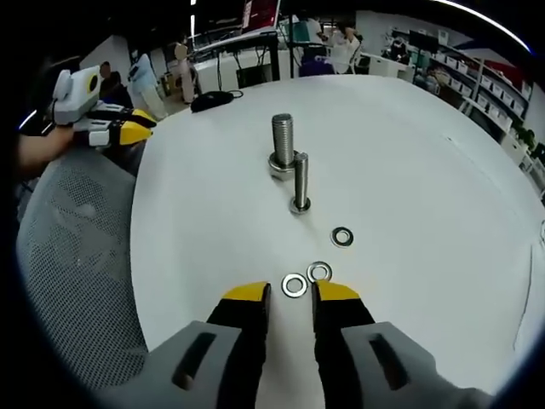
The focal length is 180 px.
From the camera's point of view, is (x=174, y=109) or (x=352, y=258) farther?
(x=174, y=109)

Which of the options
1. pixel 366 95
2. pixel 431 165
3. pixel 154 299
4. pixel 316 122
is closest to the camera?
pixel 154 299

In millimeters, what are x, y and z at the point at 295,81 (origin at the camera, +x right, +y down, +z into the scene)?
(35, -378, 467)

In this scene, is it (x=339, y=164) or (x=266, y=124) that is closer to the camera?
(x=339, y=164)

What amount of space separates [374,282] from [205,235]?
5.87 inches

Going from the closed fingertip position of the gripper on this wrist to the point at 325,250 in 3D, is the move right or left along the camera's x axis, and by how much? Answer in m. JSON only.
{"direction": "right", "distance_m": 0.022}

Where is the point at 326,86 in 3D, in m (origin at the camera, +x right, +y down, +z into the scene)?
(0.121, -0.328, 0.421)

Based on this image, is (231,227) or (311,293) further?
(231,227)

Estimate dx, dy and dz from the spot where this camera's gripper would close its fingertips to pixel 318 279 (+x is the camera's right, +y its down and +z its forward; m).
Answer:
(0.014, 0.001, -0.005)

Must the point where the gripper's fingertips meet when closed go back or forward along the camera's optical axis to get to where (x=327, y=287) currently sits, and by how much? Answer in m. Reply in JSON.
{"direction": "back", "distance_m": 0.031}

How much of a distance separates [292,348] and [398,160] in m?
0.243

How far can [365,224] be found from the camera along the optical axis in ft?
0.487

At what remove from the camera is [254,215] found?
6.44 inches

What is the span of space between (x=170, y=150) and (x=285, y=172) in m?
0.224

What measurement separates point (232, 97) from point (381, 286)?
1.507 feet

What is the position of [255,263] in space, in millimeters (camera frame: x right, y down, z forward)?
(-23, 48, 134)

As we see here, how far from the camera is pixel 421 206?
0.508 feet

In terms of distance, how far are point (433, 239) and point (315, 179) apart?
5.58 inches

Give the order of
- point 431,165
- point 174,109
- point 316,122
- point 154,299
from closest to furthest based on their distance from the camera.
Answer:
point 154,299, point 431,165, point 316,122, point 174,109

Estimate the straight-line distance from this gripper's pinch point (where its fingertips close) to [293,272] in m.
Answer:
0.005

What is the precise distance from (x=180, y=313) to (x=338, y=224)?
0.156 m

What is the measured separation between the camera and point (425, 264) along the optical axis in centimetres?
11.6

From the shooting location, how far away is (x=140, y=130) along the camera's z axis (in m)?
0.165

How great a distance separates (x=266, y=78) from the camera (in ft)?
5.148

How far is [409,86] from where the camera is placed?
0.566 m

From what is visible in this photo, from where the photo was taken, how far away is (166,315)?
10.3cm

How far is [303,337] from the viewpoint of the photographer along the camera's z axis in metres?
0.096
